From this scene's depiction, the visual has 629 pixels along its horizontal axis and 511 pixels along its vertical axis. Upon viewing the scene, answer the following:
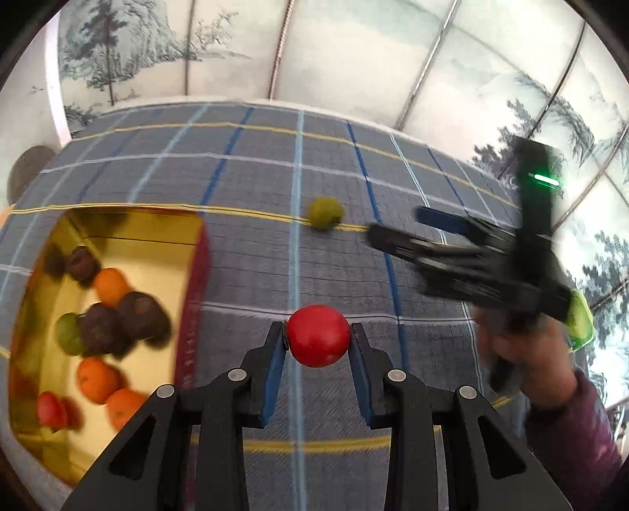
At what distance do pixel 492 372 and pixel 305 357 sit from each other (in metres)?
0.179

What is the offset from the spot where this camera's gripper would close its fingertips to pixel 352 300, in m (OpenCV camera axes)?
(0.034, -0.003, 0.088)

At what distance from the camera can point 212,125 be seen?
0.343 m

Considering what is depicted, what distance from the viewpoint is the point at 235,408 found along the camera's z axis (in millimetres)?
60

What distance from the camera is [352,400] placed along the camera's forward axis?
16.8 centimetres

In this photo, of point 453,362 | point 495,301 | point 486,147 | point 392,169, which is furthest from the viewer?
point 486,147

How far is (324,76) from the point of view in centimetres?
63.5

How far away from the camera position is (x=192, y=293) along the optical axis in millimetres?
150

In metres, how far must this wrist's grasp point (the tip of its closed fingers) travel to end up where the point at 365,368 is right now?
0.052

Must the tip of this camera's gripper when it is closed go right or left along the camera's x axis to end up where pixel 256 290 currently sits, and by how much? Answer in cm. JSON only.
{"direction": "left", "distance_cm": 5.0}

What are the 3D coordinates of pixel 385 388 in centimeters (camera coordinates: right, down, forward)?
(2.3, 4.1, 7.2)

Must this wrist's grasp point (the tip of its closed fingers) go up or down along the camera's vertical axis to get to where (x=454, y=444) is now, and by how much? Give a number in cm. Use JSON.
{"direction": "down", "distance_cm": 1.9}

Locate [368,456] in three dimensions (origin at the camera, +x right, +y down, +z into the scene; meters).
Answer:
(0.042, 0.150, 0.143)

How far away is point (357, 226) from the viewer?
0.903 ft

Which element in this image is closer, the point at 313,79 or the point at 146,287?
the point at 146,287

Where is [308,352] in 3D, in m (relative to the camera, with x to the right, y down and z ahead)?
(-0.003, 0.037, 0.099)

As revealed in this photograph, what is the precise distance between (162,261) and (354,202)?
0.231 metres

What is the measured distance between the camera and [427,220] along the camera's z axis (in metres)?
0.235

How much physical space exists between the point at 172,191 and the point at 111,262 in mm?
112

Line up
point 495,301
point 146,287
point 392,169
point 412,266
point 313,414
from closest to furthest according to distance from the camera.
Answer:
point 495,301, point 313,414, point 146,287, point 412,266, point 392,169

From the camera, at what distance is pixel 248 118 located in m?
0.377

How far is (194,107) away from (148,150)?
0.186 meters

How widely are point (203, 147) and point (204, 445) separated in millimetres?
368

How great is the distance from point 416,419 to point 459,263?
0.105 meters

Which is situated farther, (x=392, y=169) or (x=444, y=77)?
(x=444, y=77)

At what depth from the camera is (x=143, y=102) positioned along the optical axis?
14.86 inches

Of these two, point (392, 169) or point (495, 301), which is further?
point (392, 169)
